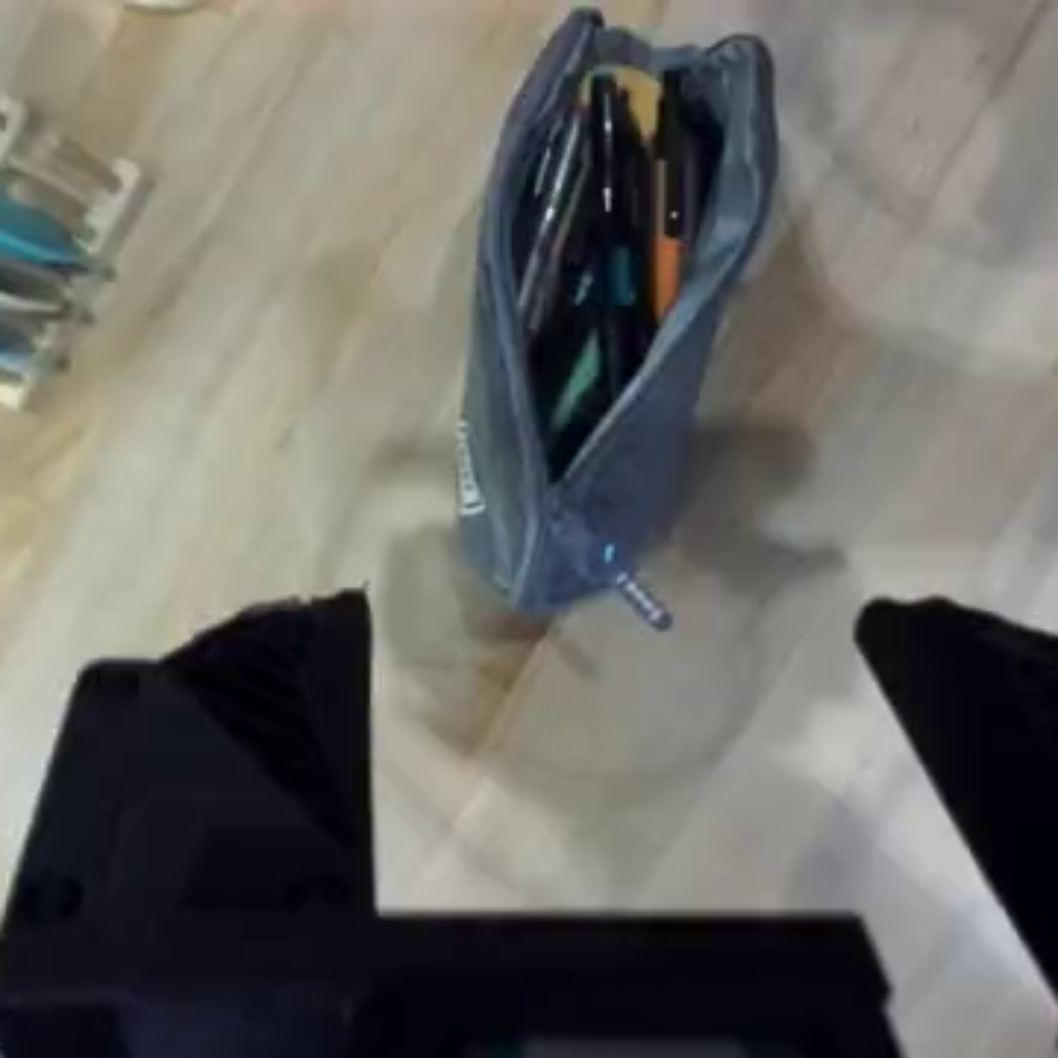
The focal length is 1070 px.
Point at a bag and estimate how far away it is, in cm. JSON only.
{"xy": [553, 530], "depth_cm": 38.0}
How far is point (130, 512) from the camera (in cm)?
50.7
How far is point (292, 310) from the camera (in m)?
0.494
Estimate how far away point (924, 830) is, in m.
0.438
